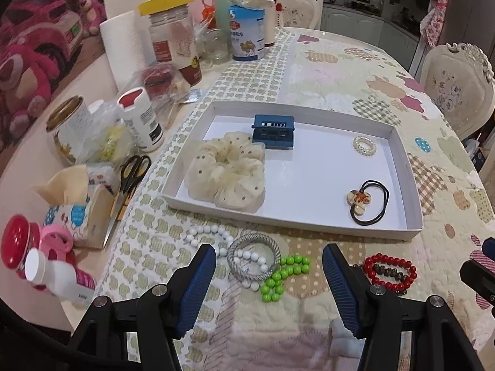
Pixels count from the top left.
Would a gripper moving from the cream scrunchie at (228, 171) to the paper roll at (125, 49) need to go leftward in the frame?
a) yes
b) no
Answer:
a
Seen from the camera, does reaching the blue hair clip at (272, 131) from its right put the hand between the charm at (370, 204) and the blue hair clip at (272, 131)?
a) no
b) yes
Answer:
b
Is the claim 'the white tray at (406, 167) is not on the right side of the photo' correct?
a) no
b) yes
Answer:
a
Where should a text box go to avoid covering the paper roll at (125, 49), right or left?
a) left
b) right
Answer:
b
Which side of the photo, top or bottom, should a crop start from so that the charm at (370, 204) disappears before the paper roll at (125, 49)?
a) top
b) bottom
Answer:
b
